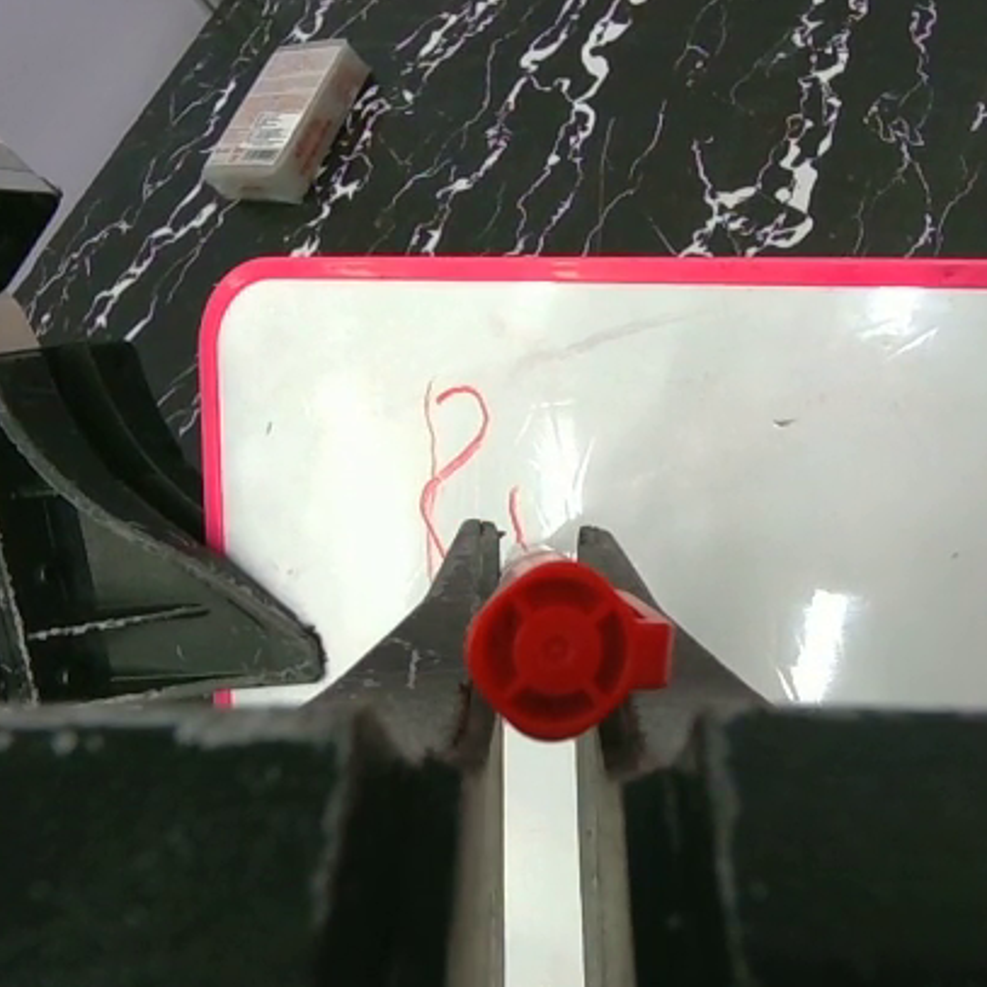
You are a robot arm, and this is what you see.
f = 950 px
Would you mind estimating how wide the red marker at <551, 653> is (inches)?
0.6
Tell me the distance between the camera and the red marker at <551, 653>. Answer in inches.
3.2
